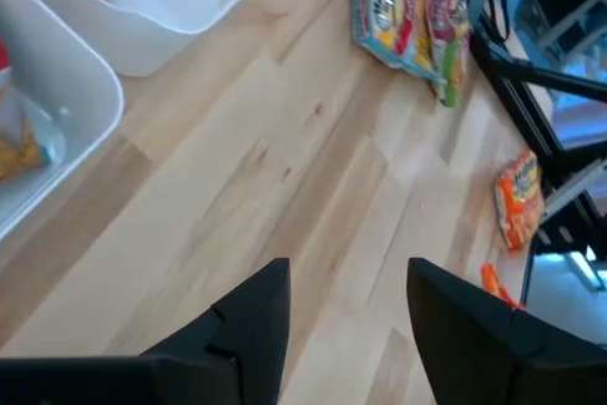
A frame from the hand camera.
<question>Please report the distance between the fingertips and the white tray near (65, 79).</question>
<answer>Approx. 0.174 metres</answer>
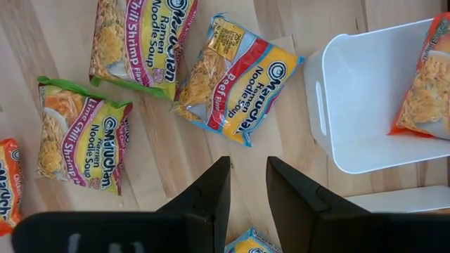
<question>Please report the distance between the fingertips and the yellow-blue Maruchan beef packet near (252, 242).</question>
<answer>Approx. 0.240 metres</answer>
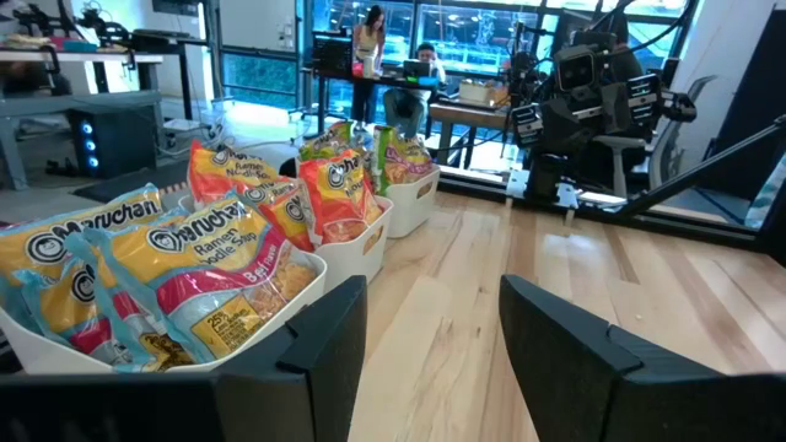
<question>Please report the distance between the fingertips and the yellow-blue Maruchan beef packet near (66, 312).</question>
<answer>Approx. 0.261 metres</answer>
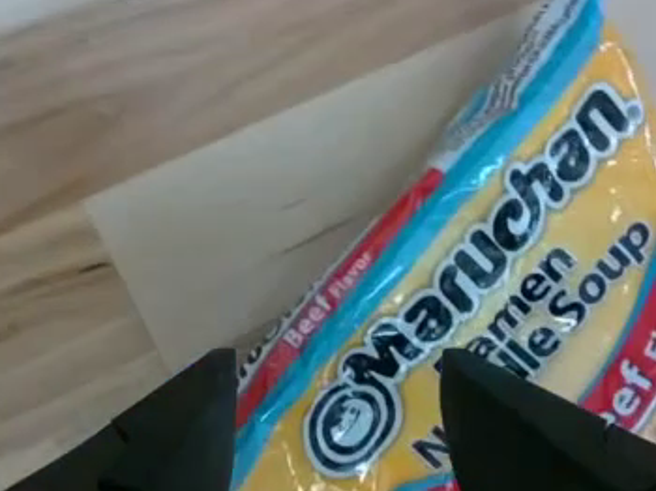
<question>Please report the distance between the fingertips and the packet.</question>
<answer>Approx. 0.055 metres</answer>
